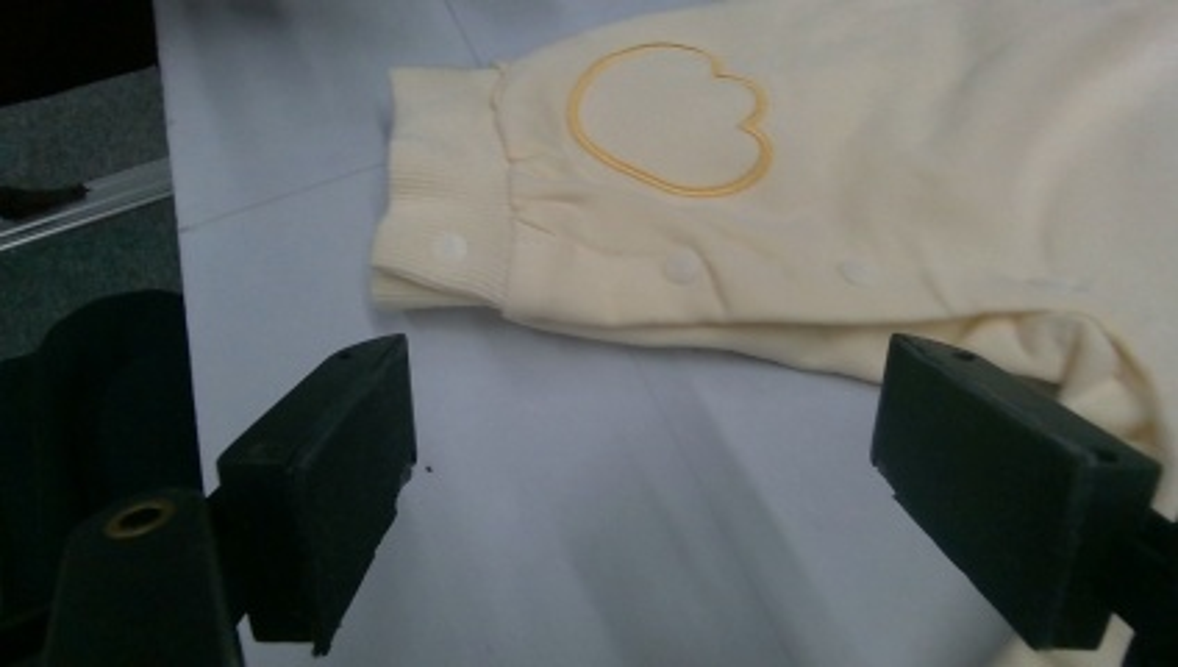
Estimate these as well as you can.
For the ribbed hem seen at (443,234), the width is 2.9 cm.
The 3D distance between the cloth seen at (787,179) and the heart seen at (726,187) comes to 1.8 cm.
